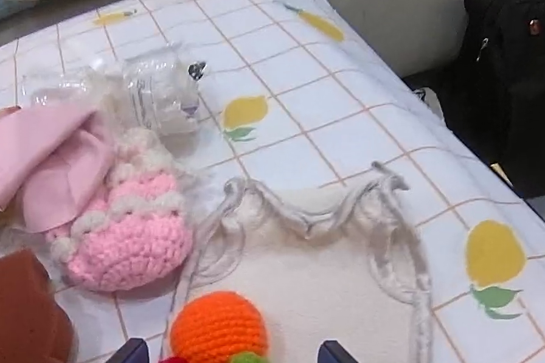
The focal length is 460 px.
To place the cream fringed cloth at (x=331, y=263) at the orange crochet fruit at (x=216, y=326), the robot would have to move it horizontally to the left in the image.
In this photo, the way the cream fringed cloth at (x=331, y=263) must go, left or right, to reach the pink crochet pouch at (x=131, y=236) is left.
Toward the orange crochet fruit at (x=216, y=326), the pink crochet pouch at (x=131, y=236) must move in the image in this vertical direction: down.
The vertical direction in the picture that takes the cream fringed cloth at (x=331, y=263) to the orange crochet fruit at (x=216, y=326) is down.
